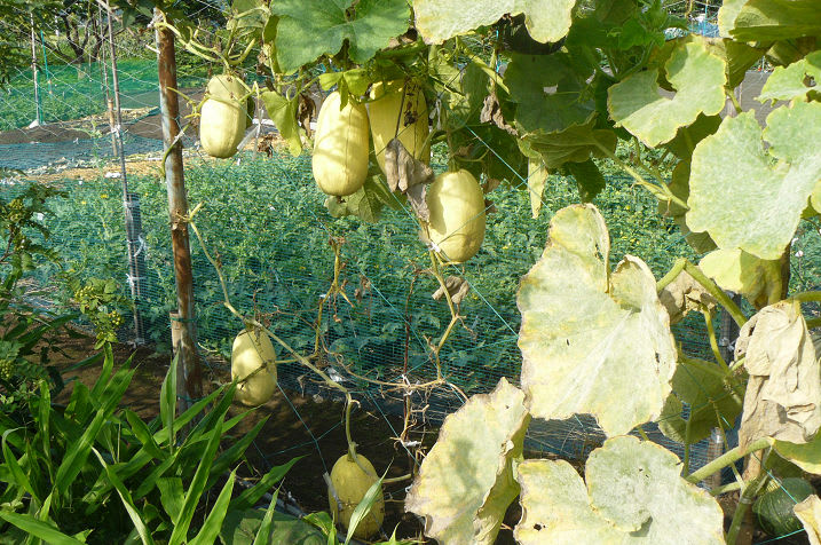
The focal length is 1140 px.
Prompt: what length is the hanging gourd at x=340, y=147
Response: 0.7 feet

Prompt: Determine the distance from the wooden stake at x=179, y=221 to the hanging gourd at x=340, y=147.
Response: 3.8 feet

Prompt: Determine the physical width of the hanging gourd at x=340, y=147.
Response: 0.4 feet

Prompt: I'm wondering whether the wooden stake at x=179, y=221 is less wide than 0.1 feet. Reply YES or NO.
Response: NO

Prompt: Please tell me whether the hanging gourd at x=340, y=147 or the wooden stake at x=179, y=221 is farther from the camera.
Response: The wooden stake

